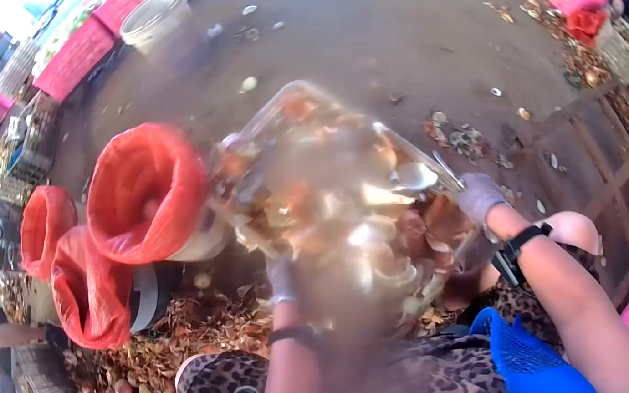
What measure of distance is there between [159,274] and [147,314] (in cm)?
12.2

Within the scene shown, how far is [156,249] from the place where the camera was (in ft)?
1.557

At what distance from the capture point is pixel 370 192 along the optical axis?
18.74 inches

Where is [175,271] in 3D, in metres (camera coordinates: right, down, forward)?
(-0.420, 0.212, 0.745)

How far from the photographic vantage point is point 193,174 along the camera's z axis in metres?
0.539

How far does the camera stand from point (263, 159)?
549 millimetres

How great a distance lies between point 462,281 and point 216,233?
0.621 meters

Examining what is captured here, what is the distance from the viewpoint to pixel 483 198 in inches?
15.50

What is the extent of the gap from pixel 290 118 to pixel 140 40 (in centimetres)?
75.6

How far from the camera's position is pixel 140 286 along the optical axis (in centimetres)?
59.0

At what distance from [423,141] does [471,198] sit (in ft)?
1.461

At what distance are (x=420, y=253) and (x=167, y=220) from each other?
1.587ft

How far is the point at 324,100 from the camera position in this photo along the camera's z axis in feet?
1.992

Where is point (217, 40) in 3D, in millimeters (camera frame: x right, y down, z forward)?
(-441, -711, 1069)

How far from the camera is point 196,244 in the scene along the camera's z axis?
25.57 inches

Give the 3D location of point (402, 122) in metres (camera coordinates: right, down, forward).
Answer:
(0.280, -0.246, 0.855)

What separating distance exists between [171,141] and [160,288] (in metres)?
0.435

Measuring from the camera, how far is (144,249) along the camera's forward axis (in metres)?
0.463
